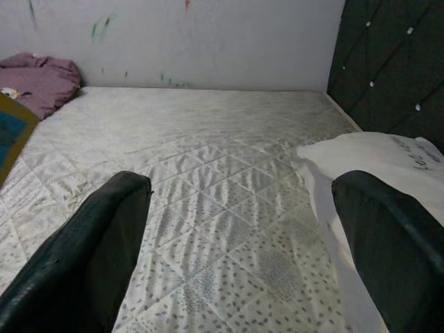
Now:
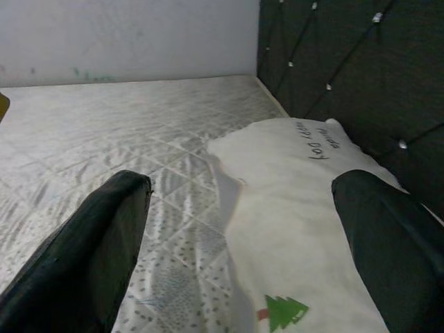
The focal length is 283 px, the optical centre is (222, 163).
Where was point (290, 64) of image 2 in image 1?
[371, 84]
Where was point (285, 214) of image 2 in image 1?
hidden
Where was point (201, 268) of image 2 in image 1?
[298, 255]
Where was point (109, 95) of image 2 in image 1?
[191, 100]
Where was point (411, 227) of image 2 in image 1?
on the gripper
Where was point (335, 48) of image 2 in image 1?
[431, 72]
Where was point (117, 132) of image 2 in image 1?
[204, 133]
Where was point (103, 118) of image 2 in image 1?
[189, 119]
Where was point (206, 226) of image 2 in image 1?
[298, 221]
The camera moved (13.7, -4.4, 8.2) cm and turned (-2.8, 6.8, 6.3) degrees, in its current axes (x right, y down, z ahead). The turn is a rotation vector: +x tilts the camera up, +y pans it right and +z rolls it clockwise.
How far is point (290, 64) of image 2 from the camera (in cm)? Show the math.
In image 1: (371, 84)
Lens distortion: small
With the camera's turn undone = (371, 84) rotated by (2.8, -6.8, -6.3) degrees = (323, 60)
Parallax in x = 323 − 290 = 33 px
Pixels from centre = 323 − 222 = 101 px
Depth = (focal length × move right − pixels from centre × move ahead) / parallax = (283 × 13.7 − 101 × 8.2) / 33 = (3877.1 − 828.2) / 33 = 3048.9 / 33 = 92.4 cm
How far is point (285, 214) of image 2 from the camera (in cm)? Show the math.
In image 1: hidden, so can't triangulate
Depth by eye ≈ 39.1 cm
